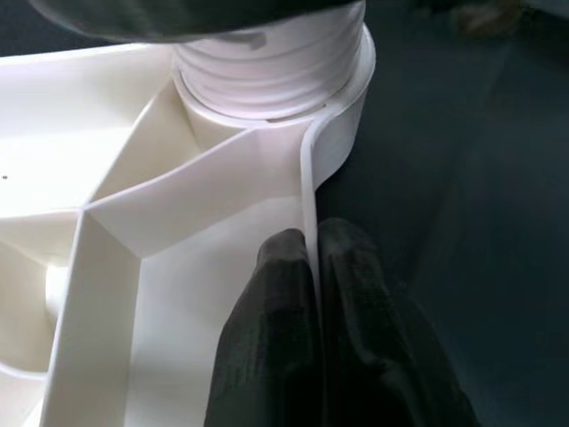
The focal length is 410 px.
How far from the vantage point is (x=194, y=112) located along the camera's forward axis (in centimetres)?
12.0

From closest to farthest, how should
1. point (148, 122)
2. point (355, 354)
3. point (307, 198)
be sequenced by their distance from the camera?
point (355, 354) < point (307, 198) < point (148, 122)

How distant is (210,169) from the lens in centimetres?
11.9

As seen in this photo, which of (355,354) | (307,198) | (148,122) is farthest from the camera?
(148,122)

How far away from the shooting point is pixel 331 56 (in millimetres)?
99

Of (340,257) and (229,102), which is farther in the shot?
(229,102)

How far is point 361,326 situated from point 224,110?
75mm

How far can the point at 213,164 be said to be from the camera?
117mm

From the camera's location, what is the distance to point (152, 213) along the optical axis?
12.5 cm

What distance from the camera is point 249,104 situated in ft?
0.357

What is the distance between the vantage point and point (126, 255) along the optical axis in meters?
0.132

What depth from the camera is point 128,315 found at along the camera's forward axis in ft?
0.419

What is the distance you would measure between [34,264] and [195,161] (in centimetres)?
7.5

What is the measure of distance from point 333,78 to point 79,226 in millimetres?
82

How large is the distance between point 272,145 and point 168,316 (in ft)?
0.206

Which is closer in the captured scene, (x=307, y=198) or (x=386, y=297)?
(x=386, y=297)

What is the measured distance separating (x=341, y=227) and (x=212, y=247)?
0.063 metres

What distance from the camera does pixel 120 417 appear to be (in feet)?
0.369

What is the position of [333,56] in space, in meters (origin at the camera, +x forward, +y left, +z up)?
(0.100, -0.012, 0.039)

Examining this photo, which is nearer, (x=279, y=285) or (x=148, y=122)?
(x=279, y=285)

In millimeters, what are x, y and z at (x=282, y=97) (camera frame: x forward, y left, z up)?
(105, 1, 30)

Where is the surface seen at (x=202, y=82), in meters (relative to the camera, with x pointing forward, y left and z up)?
(0.109, 0.022, 0.035)

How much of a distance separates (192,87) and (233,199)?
37 mm
